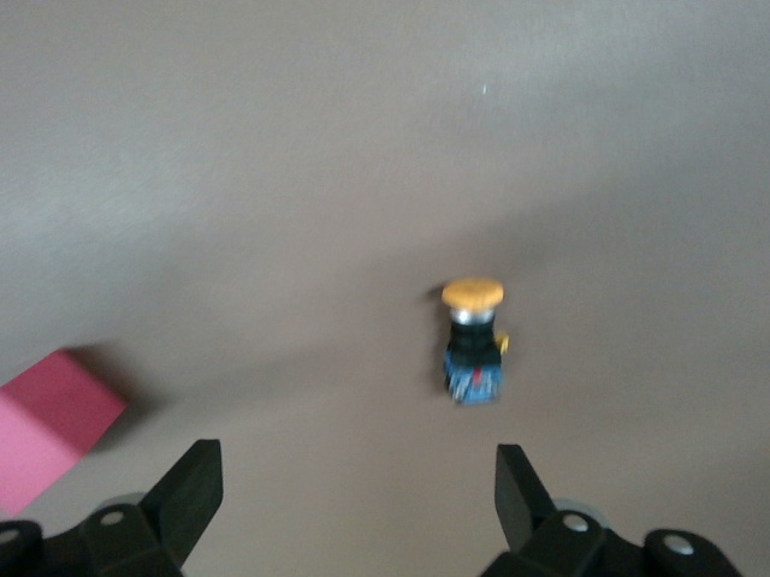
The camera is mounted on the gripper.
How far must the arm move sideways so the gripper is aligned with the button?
Right 6.4 cm

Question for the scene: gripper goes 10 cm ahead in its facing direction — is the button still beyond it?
Yes

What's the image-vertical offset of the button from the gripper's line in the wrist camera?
Up 1.8 cm

